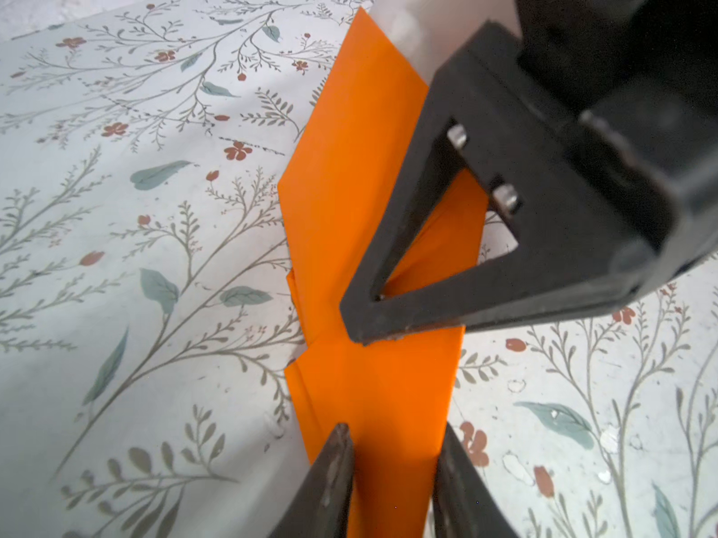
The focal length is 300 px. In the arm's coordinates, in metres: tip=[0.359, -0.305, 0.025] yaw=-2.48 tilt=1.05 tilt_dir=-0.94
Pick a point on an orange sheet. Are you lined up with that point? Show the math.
Orange sheet: at (380, 387)
Going straight down, the gripper lands at: (392, 439)
Offset right in the image ~ -0.005 m
Offset up in the image ~ 0.014 m
Image right, in the arm's axes = (cos(yaw), sin(yaw)) = (cos(-2.48), sin(-2.48)) = (-0.789, -0.614)
Image up, in the arm's axes = (-sin(yaw), cos(yaw)) = (0.614, -0.789)
Move = offset right * image right + offset up * image up = -0.005 * (-0.789, -0.614) + 0.014 * (0.614, -0.789) = (0.013, -0.008) m
New position = tip + move = (0.359, -0.305) + (0.013, -0.008) = (0.372, -0.313) m
Distance to move = sqrt(0.013**2 + (-0.008)**2) = 0.015 m
Lined up (within 0.02 m)? 0.015 < 0.02, so yes
